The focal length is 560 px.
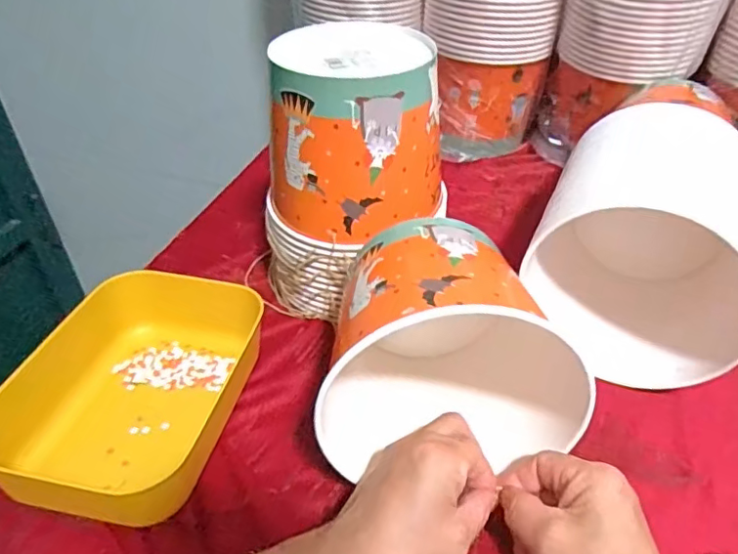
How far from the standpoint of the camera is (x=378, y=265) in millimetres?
379

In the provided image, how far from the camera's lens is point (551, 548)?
30.0cm

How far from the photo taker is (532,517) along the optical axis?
31.7 centimetres

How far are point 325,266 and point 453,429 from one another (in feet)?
0.585

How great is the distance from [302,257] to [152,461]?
0.621ft

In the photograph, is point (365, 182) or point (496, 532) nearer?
point (496, 532)

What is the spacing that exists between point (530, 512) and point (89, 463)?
0.969ft

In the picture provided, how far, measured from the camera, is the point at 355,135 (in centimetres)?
40.4

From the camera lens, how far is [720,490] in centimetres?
38.8

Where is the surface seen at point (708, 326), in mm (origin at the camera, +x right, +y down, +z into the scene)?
(302, 44, 490)

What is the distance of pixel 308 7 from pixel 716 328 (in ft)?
1.911

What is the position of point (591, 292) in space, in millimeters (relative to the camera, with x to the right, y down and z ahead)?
(220, 15, 545)

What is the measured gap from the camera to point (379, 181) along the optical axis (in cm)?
42.6

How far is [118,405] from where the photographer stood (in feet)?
1.447

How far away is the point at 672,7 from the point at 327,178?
417 millimetres

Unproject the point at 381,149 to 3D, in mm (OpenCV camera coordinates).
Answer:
(10, -95, 413)

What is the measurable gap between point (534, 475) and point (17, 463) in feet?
1.136

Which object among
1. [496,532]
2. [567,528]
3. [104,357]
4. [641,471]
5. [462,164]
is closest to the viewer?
[567,528]

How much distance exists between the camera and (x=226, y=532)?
0.363 m

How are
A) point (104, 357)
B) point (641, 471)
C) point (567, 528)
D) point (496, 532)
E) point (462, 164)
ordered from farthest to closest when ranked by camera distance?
point (462, 164), point (104, 357), point (641, 471), point (496, 532), point (567, 528)

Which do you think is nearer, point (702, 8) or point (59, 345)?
point (59, 345)

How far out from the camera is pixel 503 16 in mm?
654

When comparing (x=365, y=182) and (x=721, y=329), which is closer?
(x=365, y=182)
